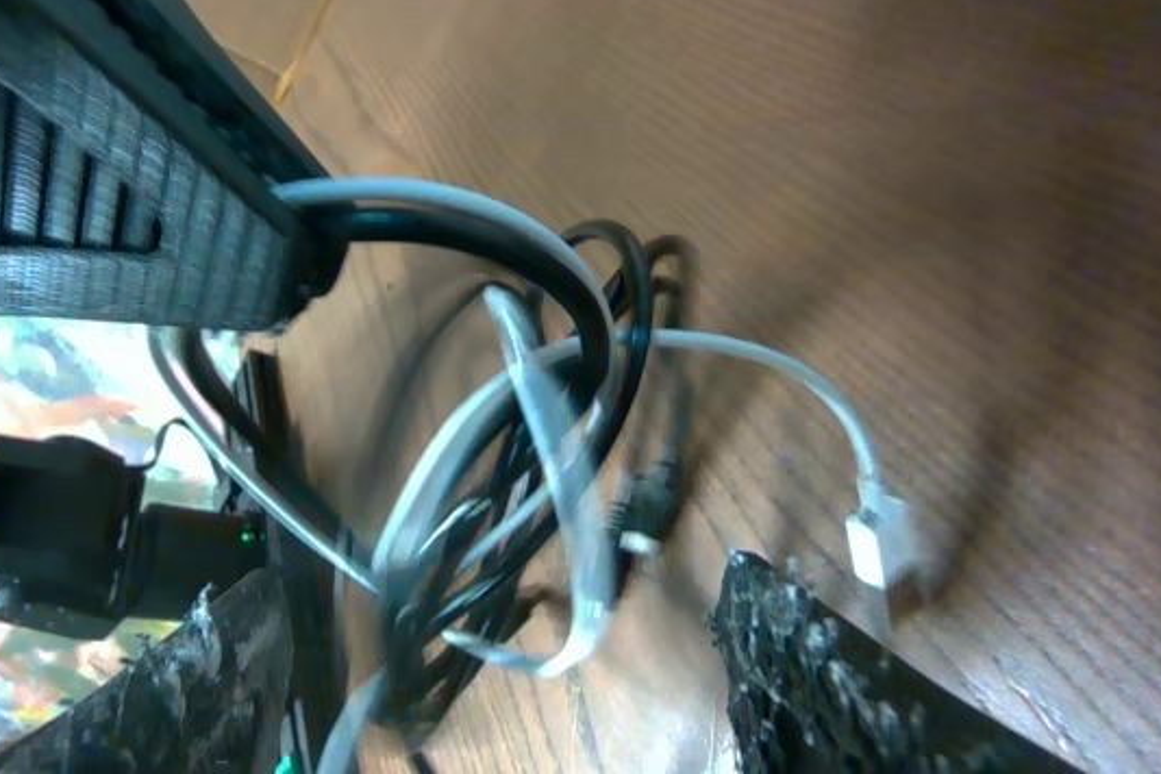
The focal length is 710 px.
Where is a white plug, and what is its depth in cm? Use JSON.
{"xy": [879, 525], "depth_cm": 16.2}
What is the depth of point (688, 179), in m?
0.243
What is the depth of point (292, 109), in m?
0.750
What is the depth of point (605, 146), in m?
0.287
